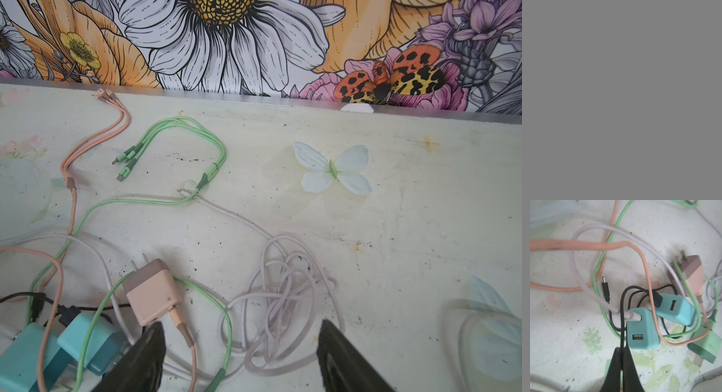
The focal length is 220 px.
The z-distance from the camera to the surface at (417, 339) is 21.4 cm.
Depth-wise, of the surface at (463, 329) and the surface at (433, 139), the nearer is the surface at (463, 329).
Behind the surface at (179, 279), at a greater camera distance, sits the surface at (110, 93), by 15.1 cm.
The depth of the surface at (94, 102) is 37.4 cm.
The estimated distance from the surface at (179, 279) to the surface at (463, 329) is 28.2 cm.
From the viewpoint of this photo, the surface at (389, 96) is 39.7 cm away.
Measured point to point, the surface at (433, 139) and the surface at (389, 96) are 10.1 cm apart.
